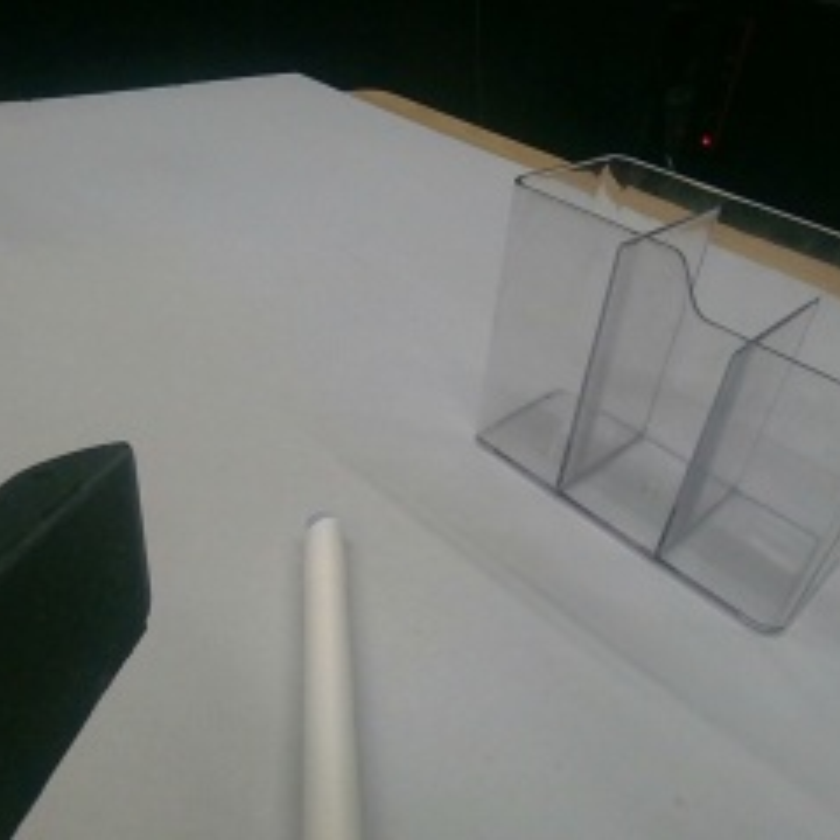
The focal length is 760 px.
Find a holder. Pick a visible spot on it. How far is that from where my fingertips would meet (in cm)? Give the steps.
Where the fingertips would meet: at (482, 463), depth ≈ 11.2 cm
Holder: at (726, 344), depth ≈ 19.9 cm
Ahead = object depth - fingertip depth = 19.9 - 11.2 = 8.7 cm
Right of the fingertips ≈ 7.1 cm
Down from the fingertips ≈ -2.6 cm
Total distance = √(ahead² + right² + down²) = √(8.7² + 7.1² + (-2.6)²) = 11.5 cm
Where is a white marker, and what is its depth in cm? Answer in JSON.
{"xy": [334, 792], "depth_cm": 17.0}
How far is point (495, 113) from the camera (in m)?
1.65
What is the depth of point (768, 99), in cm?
192.2
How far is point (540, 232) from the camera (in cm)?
23.4
